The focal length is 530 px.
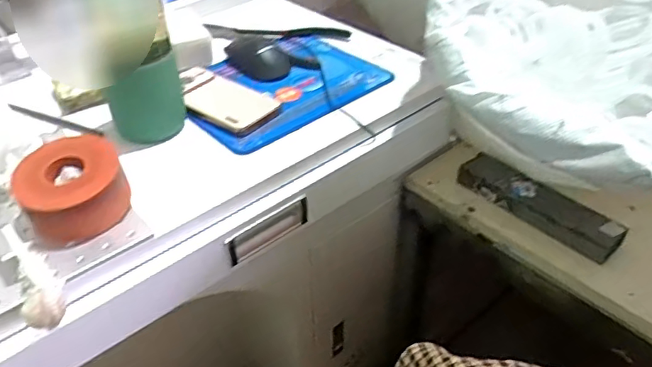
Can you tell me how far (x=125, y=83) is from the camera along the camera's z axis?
601 millimetres

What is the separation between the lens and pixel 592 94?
1.894ft

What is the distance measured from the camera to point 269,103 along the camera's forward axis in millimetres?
653

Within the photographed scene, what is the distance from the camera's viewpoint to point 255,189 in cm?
57.0

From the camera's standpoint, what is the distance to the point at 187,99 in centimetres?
65.4

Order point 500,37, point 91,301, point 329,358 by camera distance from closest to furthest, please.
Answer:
point 91,301 < point 500,37 < point 329,358

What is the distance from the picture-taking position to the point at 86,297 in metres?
0.459

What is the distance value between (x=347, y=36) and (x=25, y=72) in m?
0.459

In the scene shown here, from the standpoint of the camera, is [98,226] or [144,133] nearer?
[98,226]

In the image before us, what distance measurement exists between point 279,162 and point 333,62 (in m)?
0.216

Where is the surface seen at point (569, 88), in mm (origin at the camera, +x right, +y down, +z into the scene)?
(257, -100, 591)

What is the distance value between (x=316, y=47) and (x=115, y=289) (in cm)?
46.1

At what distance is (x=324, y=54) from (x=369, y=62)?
6.4cm

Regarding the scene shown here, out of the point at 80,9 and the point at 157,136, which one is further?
the point at 80,9

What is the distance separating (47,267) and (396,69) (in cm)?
49.7

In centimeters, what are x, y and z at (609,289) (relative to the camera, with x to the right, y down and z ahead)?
(30.5, 11.5, 59.2)

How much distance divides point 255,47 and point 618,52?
42.2 centimetres

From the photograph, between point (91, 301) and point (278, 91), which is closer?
point (91, 301)

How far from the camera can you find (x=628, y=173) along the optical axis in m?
0.456

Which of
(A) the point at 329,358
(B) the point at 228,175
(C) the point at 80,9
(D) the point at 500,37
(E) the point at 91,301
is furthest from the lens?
(C) the point at 80,9

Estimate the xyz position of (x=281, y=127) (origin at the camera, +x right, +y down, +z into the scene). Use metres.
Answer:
(-0.053, -0.065, 0.624)

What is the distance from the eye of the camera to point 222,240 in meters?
0.549

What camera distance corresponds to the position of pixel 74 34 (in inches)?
41.38
